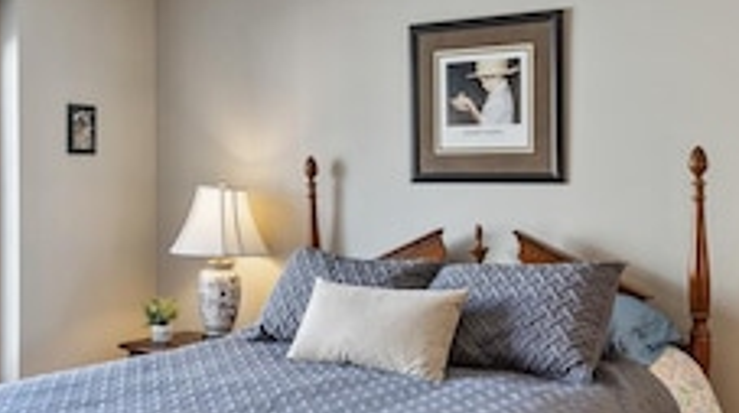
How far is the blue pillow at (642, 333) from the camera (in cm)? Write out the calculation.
Edge pixels: (646, 299), (646, 366)
Actual size ~ 22.1 cm
Size in pixels = 366 - 299 = 67 px
Focal length ~ 940 px
Distance from the camera = focal length * actual size / size in pixels = 940 * 22.1 / 67 = 310.1 cm
